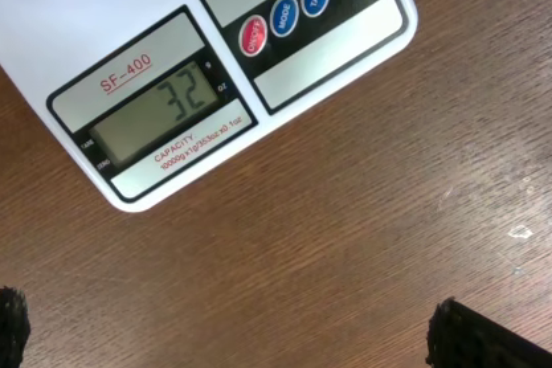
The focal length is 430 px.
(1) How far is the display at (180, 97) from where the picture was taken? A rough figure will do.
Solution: ~0.18 metres
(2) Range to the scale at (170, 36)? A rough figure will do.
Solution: ~0.17 metres
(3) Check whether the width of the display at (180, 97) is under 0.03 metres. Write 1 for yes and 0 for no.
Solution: 1
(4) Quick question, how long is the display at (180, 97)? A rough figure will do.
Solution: ~0.05 metres
